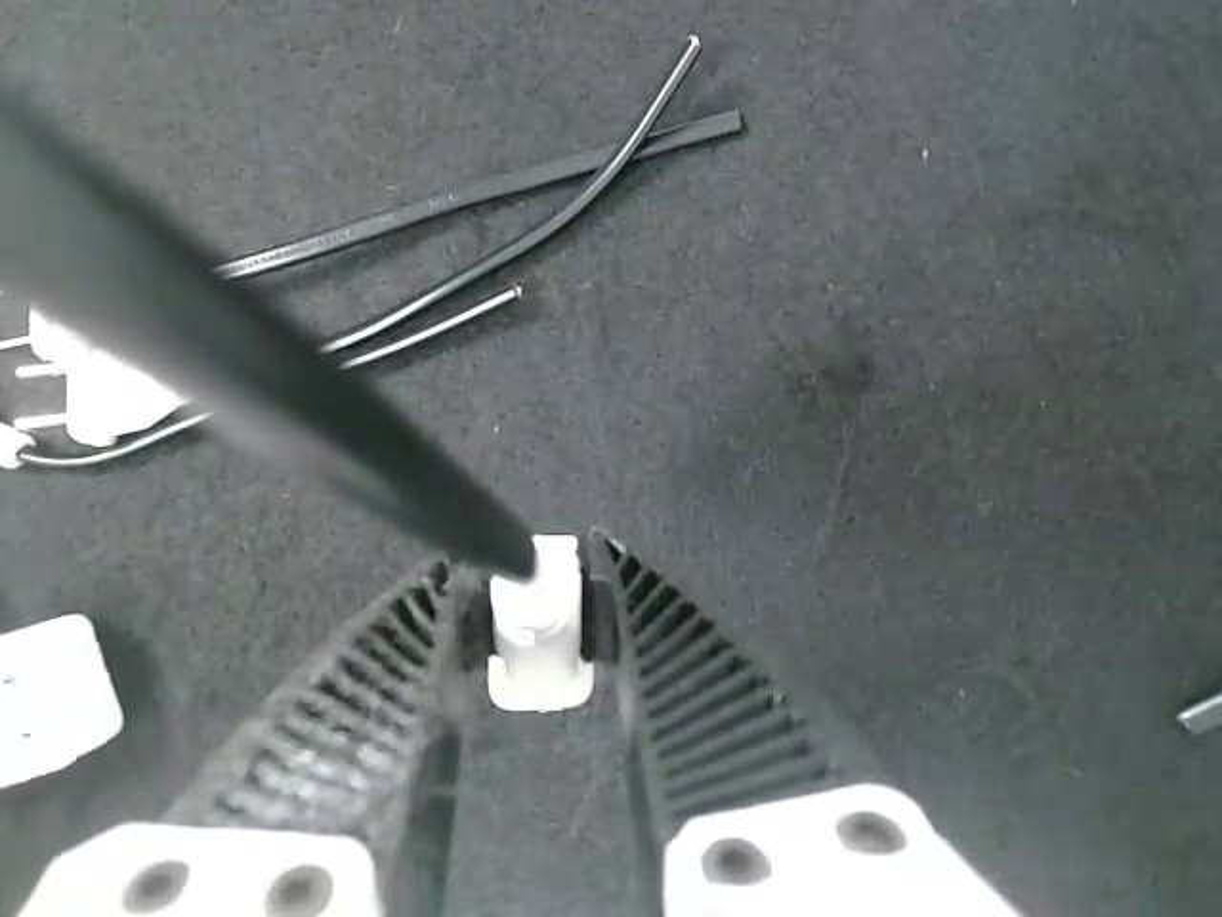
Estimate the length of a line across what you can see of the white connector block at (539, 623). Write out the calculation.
Physical span ≈ 1.2 cm
Edges: (493, 623), (581, 623)
Apparent span = 581 − 493 = 88 px
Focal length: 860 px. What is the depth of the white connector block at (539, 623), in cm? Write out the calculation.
Distance = focal length × physical span / apparent span = 860 × 1.2 / 88 = 11.7 cm
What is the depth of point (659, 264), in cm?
19.0
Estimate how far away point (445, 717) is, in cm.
9.5
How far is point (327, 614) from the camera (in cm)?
19.3
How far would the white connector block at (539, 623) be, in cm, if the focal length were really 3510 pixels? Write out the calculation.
Distance = focal length × physical span / apparent span = 3510 × 1.2 / 88 = 47.9 cm
